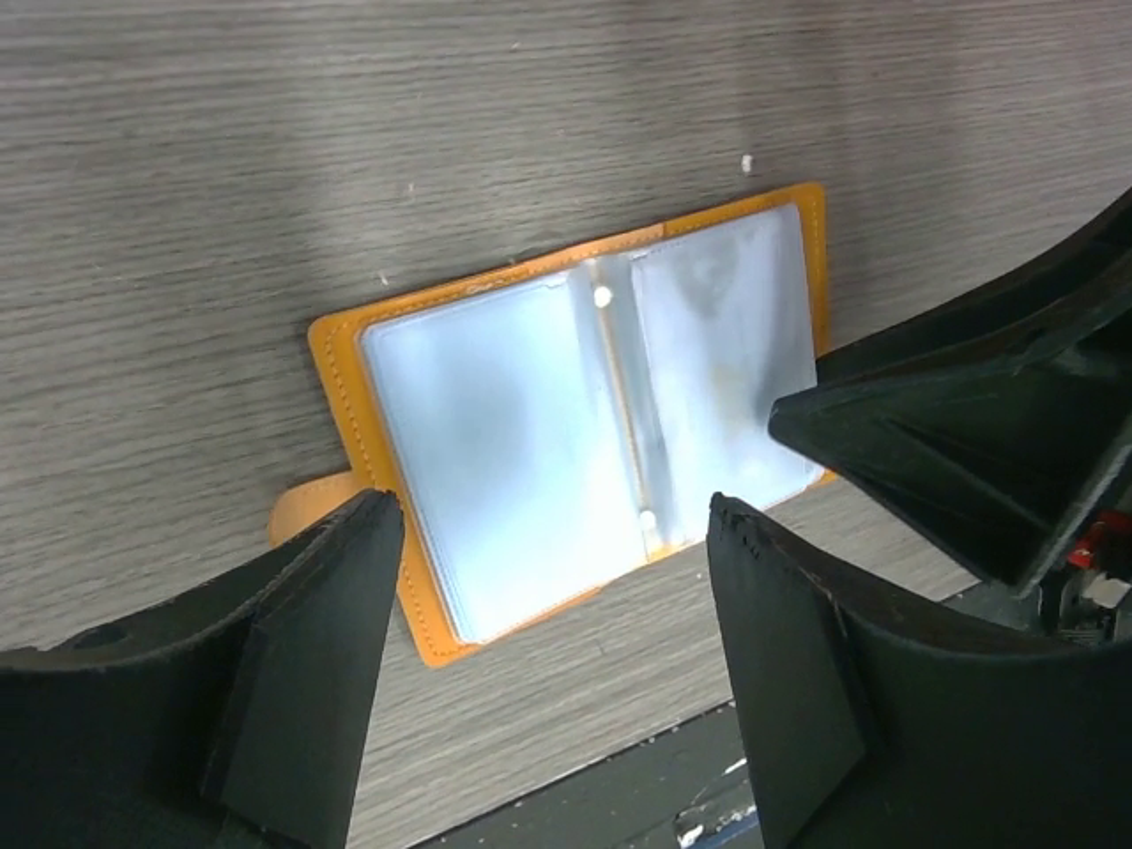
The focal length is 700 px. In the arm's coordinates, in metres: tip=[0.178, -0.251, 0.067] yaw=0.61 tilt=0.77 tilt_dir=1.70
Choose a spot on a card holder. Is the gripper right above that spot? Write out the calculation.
Card holder: at (556, 407)
Where the gripper would land: (487, 465)
Error right in the picture ≈ 0.020 m
Error up in the picture ≈ 0.014 m
Picture right, in the arm's axes = (cos(yaw), sin(yaw)) = (cos(0.61), sin(0.61)) = (0.820, 0.573)
Picture up, in the arm's axes = (-sin(yaw), cos(yaw)) = (-0.573, 0.820)
Move = error right · picture right + error up · picture up = 0.020 · (0.820, 0.573) + 0.014 · (-0.573, 0.820) = (0.008, 0.023) m
Target = tip + move = (0.178, -0.251) + (0.008, 0.023) = (0.186, -0.228) m
Distance to move = √(0.008² + 0.023²) = 0.024 m
Lined up (within 0.02 m)? 0.024 ≥ 0.02, so no
